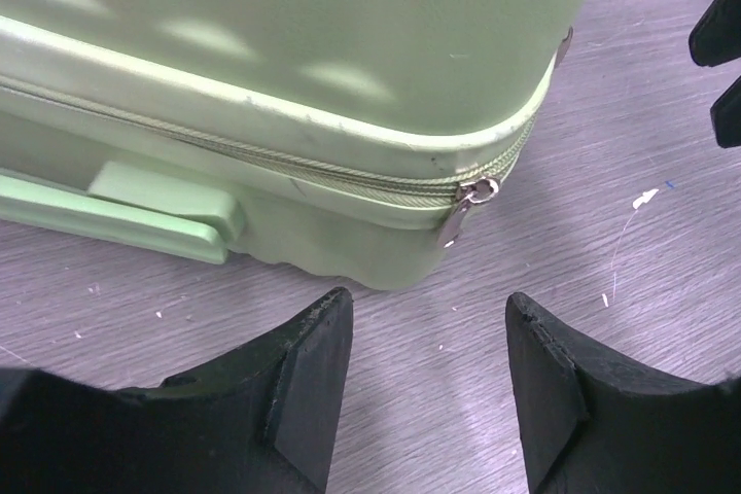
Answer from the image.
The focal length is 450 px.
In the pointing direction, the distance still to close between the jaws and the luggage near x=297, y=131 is 1.6 cm.
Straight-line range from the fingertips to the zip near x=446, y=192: 3.9 cm.
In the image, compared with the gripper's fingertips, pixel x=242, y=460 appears lower.
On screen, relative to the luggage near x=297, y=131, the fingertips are lower.
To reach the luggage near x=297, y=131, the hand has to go left.
